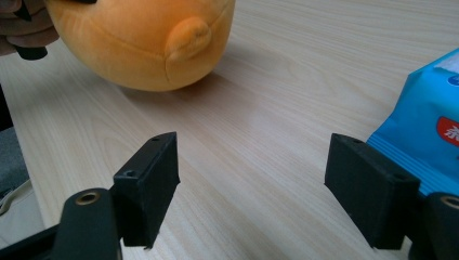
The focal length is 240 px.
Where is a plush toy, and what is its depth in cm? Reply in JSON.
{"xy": [146, 37], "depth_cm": 16.1}
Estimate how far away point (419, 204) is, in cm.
6.4
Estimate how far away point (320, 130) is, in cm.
18.0
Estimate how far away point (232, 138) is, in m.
0.191
